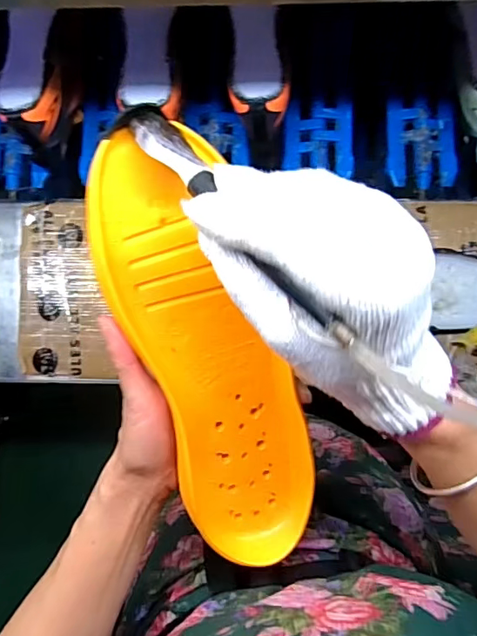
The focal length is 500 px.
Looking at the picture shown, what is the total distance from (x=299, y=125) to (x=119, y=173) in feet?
1.556

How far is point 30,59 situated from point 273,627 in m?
0.652

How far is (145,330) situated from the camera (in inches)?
11.37

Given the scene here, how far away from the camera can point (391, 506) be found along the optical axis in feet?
1.399

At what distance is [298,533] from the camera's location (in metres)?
0.340

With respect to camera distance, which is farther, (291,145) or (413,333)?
(291,145)

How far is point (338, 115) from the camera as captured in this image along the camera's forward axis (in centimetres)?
67.4

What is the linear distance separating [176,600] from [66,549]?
0.341ft

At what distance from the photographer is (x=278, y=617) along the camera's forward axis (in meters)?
0.257

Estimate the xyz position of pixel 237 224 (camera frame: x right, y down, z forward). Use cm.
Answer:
(-0.1, -4.0, 21.3)

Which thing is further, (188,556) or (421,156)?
(421,156)

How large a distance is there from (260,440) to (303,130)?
0.486 m

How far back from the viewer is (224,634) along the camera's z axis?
25.0cm

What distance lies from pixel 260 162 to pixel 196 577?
1.637 ft

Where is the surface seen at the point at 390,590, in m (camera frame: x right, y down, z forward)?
(0.083, 0.149, 0.275)

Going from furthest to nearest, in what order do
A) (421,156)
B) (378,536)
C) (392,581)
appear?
1. (421,156)
2. (378,536)
3. (392,581)

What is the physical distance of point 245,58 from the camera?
1.944 feet

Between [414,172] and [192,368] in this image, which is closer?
[192,368]

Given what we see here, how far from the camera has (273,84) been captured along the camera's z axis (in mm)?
576

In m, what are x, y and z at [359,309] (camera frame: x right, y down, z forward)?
(0.047, -0.003, 0.193)

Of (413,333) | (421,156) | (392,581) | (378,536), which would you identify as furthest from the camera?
(421,156)

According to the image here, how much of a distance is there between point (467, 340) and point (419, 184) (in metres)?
0.308

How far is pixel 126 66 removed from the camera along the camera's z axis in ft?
1.953
